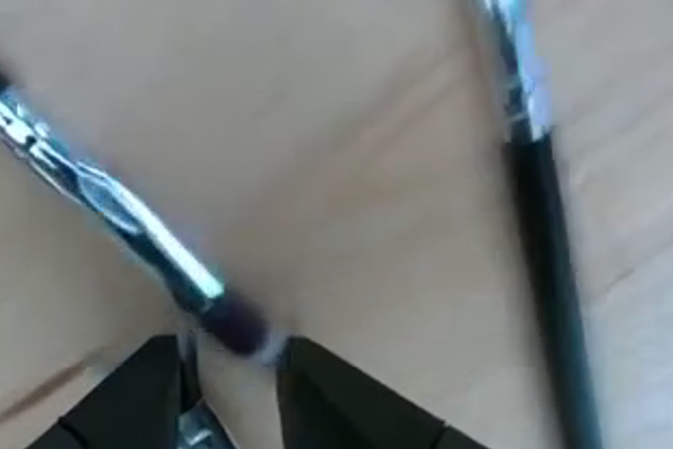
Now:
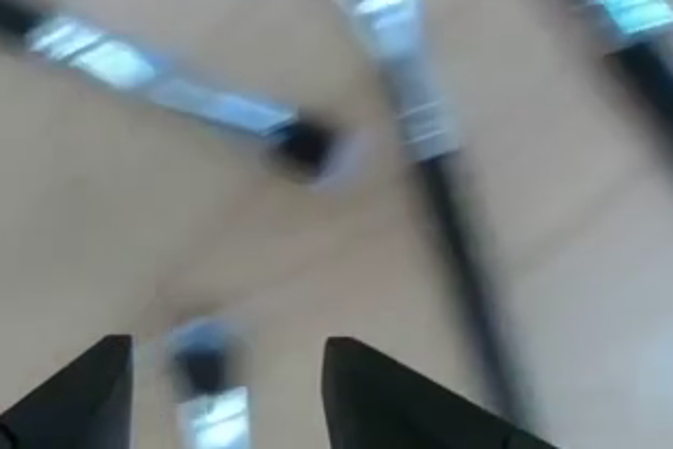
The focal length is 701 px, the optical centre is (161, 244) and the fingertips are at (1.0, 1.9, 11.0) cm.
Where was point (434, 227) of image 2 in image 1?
[515, 220]
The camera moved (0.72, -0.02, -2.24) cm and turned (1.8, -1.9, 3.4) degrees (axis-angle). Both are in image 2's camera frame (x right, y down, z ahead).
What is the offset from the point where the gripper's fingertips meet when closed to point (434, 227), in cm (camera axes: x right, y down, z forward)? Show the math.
Same point in image 1: (515, 220)
Lens distortion: small
Corrected for the turn = (515, 220) rotated by (-1.8, 1.9, -3.4) degrees = (543, 220)
Disparity in x = 543 - 434 = 109 px
Pixels from centre = 543 - 161 = 382 px
Depth = (focal length × move right - pixels from centre × move ahead) / disparity = (701 × 0.72 - 382 × (-2.24)) / 109 = (504.72 - (-855.68)) / 109 = 1360.4 / 109 = 12.5 cm
Right of the camera = (x - centre x) × depth / focal length = (434 - 161) × 12.5 / 701 = 4.9 cm
Down from the camera = (y - centre y) × depth / focal length = (227 - 244) × 12.5 / 701 = -0.3 cm
From the fingertips = (right, down, depth) - fingertips = (4.9, -0.3, 12.5) - (1.0, 1.9, 11.0) = (3.9, -2.2, 1.5) cm
Would the fingertips close on that exact spot? no
